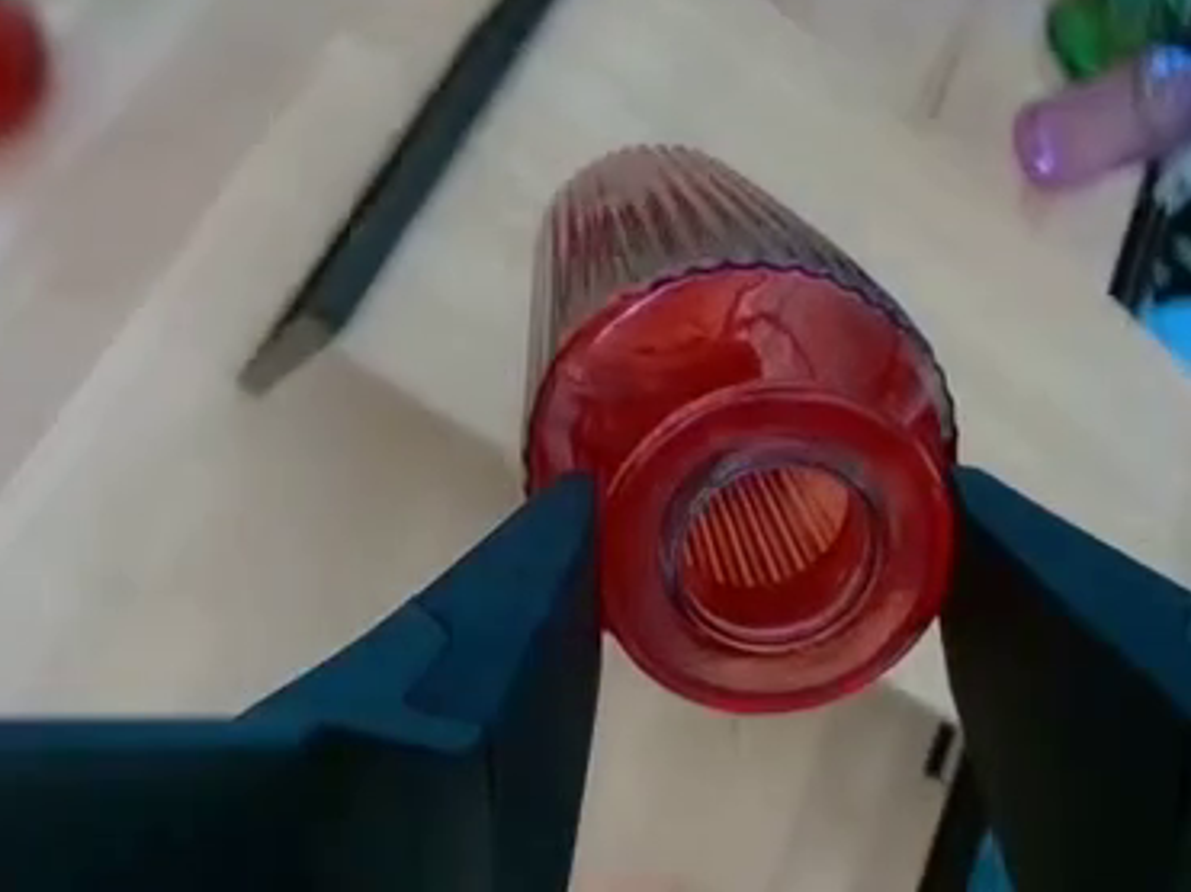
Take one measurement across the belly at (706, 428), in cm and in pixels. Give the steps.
Physical size ≈ 4.4 cm
Edge pixels: (525, 422), (955, 437)
Size in the image = √((955 − 525)² + (437 − 422)²) = 430 px
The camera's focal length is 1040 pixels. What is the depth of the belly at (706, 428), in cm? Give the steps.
Depth = focal length × physical size ÷ size in the image = 1040 × 4.4 ÷ 430 = 10.6 cm
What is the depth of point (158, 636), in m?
0.392
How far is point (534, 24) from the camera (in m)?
0.303
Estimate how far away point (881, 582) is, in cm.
9.9
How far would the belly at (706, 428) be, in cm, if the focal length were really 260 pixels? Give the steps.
Depth = focal length × physical size ÷ size in the image = 260 × 4.4 ÷ 430 = 2.7 cm
